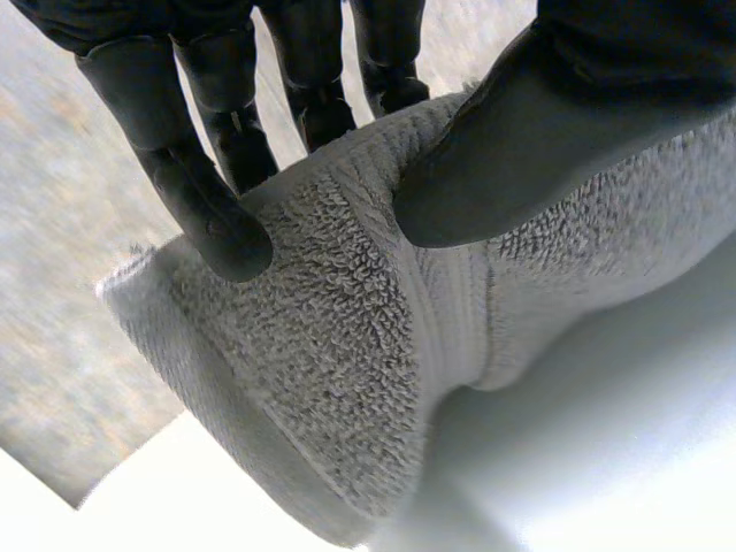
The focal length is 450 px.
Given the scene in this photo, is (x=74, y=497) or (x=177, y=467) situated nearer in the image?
(x=177, y=467)

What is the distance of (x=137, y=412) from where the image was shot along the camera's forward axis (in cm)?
62.4

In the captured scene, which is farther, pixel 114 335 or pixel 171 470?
pixel 114 335

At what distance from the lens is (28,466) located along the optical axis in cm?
57.7

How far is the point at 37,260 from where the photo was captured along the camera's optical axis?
1.823 ft

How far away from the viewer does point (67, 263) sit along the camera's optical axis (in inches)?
22.41

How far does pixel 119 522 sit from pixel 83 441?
0.534 ft

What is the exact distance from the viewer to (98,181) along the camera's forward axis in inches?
22.54

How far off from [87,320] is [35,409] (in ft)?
0.43

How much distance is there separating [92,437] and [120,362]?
0.351 feet

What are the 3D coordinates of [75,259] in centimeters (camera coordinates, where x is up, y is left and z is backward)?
(2.6, 37.6, -57.3)

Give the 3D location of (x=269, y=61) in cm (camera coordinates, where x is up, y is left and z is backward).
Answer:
(31.2, 14.2, -64.0)

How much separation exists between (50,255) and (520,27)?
837 mm

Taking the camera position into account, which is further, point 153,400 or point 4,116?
point 153,400

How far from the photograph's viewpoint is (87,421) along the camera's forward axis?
0.60 m

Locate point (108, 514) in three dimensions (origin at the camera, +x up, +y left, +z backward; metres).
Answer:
(-0.272, 0.302, -0.518)

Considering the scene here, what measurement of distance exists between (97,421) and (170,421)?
93 mm

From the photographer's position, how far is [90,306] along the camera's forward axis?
1.922 feet

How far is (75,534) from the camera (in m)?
0.53

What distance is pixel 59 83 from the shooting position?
1.782ft

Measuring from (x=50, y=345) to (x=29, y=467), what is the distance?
6.34 inches
